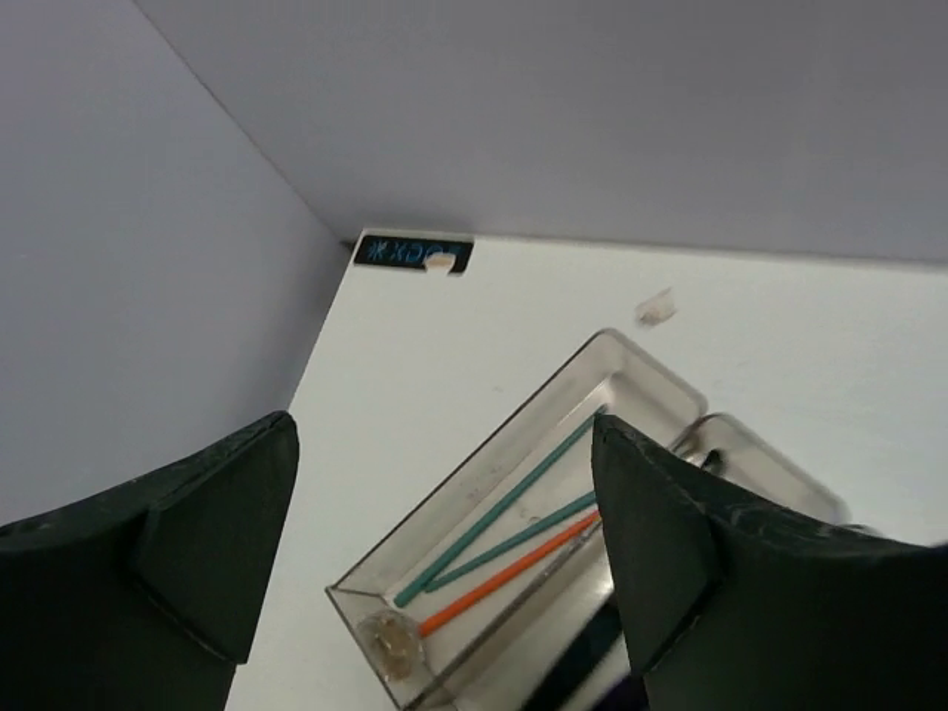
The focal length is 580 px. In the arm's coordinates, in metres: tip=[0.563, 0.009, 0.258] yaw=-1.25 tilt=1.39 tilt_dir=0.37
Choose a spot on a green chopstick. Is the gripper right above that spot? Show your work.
Green chopstick: at (482, 525)
Where the gripper would land: (561, 560)
Gap right in the image ~ -0.053 m
Gap up in the image ~ 0.030 m
Image right, in the arm's axes = (cos(yaw), sin(yaw)) = (cos(-1.25), sin(-1.25)) = (0.315, -0.949)
Image up, in the arm's axes = (-sin(yaw), cos(yaw)) = (0.949, 0.315)
Move = gap right * image right + gap up * image up = -0.053 * (0.315, -0.949) + 0.030 * (0.949, 0.315) = (0.012, 0.060) m
Goal = tip + move = (0.563, 0.009) + (0.012, 0.060) = (0.575, 0.069) m
Length of the move = sqrt(0.012**2 + 0.060**2) = 0.061 m
Lined up (within 0.02 m)? 0.061 >= 0.02, so no
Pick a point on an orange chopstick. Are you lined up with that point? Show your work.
Orange chopstick: at (538, 554)
Where the gripper would land: (561, 560)
Gap right in the image ~ -0.018 m
Gap up in the image ~ 0.010 m
Image right, in the arm's axes = (cos(yaw), sin(yaw)) = (cos(-1.25), sin(-1.25)) = (0.315, -0.949)
Image up, in the arm's axes = (-sin(yaw), cos(yaw)) = (0.949, 0.315)
Move = gap right * image right + gap up * image up = -0.018 * (0.315, -0.949) + 0.010 * (0.949, 0.315) = (0.004, 0.020) m
Goal = tip + move = (0.563, 0.009) + (0.004, 0.020) = (0.567, 0.029) m
Length of the move = sqrt(0.004**2 + 0.020**2) = 0.02040 m
Lined up (within 0.02 m)? 0.02040 >= 0.02, so no
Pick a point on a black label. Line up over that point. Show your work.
Black label: at (406, 252)
Where the gripper would land: (561, 560)
Gap right in the image ~ -0.115 m
Gap up in the image ~ 0.265 m
Image right, in the arm's axes = (cos(yaw), sin(yaw)) = (cos(-1.25), sin(-1.25)) = (0.315, -0.949)
Image up, in the arm's axes = (-sin(yaw), cos(yaw)) = (0.949, 0.315)
Move = gap right * image right + gap up * image up = -0.115 * (0.315, -0.949) + 0.265 * (0.949, 0.315) = (0.215, 0.193) m
Goal = tip + move = (0.563, 0.009) + (0.215, 0.193) = (0.778, 0.202) m
Length of the move = sqrt(0.215**2 + 0.193**2) = 0.289 m
Lined up already (within 0.02 m)? 0.289 >= 0.02, so no
